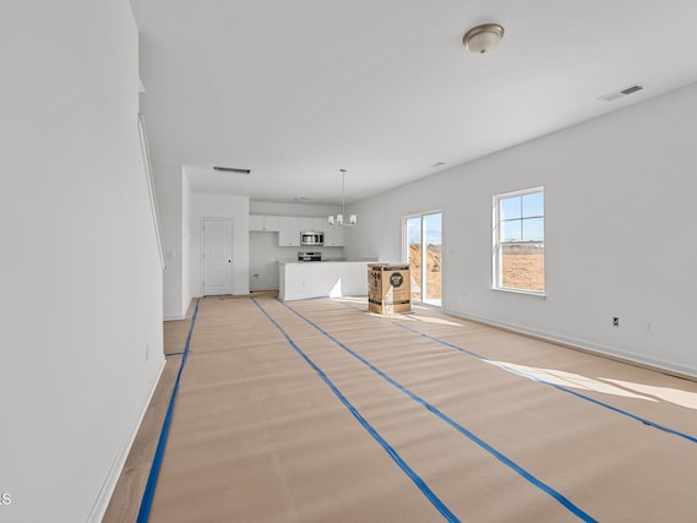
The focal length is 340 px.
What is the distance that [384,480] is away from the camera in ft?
5.55

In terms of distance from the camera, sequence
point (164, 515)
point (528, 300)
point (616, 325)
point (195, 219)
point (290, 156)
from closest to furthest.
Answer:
point (164, 515) < point (616, 325) < point (528, 300) < point (290, 156) < point (195, 219)

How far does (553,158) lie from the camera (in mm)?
4327

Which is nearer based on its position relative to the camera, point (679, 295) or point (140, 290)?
point (140, 290)

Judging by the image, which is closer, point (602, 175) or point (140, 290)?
point (140, 290)

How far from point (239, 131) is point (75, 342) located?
3.73 meters

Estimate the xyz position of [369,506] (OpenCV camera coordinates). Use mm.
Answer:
(97, 1092, 1529)

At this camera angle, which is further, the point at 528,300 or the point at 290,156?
the point at 290,156

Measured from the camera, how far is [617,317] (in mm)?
3637

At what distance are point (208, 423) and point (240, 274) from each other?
6.96 m

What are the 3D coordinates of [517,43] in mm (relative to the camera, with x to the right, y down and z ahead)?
(1247, -1602, 2474)

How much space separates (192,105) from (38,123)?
300cm

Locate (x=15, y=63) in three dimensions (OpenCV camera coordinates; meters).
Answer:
(-0.89, -0.53, 0.96)

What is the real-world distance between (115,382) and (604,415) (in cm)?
304

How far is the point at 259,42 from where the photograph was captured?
101 inches

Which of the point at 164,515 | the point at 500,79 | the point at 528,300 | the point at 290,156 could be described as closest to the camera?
the point at 164,515

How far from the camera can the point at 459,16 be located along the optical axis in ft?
7.31

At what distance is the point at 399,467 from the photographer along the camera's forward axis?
5.88ft

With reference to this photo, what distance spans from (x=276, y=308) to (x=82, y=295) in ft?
18.6

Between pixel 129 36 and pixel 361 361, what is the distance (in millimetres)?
3145

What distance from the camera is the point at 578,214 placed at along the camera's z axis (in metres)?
4.04

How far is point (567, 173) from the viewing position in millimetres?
4147

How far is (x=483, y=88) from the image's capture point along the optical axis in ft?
10.4
